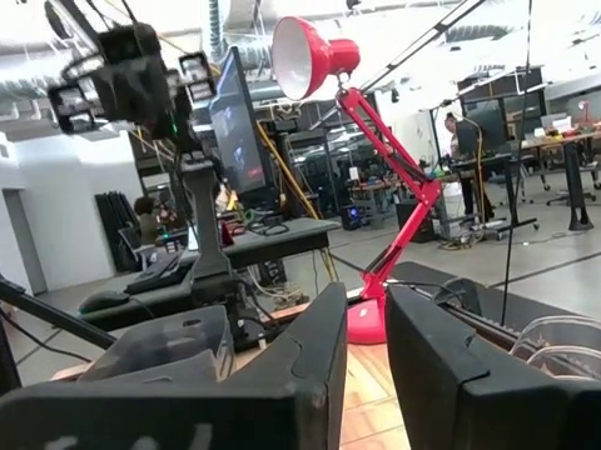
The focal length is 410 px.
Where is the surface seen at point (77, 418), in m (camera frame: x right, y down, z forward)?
(-0.019, 0.016, 0.035)

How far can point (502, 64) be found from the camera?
5222 millimetres

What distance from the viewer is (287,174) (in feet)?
4.72

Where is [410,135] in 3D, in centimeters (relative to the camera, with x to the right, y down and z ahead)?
(146.4, -119.2, 530.6)

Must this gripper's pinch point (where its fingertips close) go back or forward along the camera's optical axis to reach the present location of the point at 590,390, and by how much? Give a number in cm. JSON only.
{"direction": "back", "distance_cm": 7.3}

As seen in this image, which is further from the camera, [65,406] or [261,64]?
[261,64]

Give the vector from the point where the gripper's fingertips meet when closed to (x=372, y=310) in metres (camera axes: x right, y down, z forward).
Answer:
(0.112, 0.136, 0.618)

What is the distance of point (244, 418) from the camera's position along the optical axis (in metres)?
0.04

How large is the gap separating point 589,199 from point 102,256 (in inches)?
259.12

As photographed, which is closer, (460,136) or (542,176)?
(460,136)

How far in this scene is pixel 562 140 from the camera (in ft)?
13.72

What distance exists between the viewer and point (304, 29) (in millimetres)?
587

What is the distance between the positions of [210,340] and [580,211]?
4.83 meters

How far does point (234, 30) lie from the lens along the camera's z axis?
420.8cm

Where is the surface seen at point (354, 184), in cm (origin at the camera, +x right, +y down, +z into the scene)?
(77.6, -57.3, 568.1)

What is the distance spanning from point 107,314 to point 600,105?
6082mm

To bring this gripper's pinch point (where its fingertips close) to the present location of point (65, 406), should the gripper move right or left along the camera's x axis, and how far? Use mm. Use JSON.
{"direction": "left", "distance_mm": 39}

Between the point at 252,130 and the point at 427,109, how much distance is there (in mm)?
4723

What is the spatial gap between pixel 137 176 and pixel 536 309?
501.7 cm

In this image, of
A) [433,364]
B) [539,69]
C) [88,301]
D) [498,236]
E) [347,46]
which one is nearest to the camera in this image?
[433,364]

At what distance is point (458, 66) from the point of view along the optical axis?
5219 mm

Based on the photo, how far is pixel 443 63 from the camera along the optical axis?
5213 millimetres

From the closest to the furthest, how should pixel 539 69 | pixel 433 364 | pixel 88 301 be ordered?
pixel 433 364 → pixel 88 301 → pixel 539 69

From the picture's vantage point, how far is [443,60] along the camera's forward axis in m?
5.21

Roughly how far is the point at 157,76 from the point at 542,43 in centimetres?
593.0

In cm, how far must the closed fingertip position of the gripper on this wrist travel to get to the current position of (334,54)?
58.2

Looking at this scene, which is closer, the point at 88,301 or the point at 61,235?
the point at 88,301
